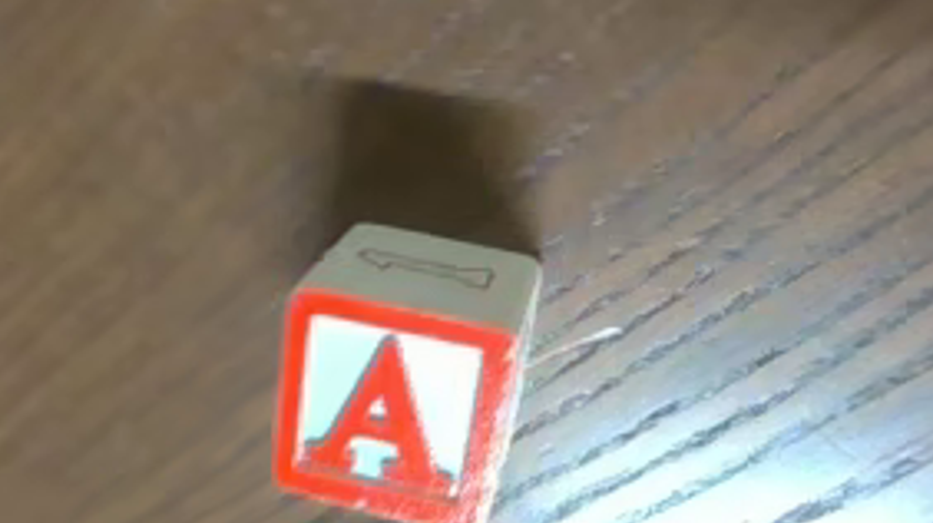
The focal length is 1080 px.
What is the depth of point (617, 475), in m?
0.165
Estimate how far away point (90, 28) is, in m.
0.167
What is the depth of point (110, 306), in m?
0.180
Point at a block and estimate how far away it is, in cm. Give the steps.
Pixel: (411, 306)
Endpoints: (285, 352), (518, 401)
Apparent size = sqrt((518 - 285)^2 + (401 - 352)^2) = 238 px
Physical size ≈ 3.0 cm
Distance = focal length * physical size / apparent size = 1080 * 3.0 / 238 = 13.6 cm
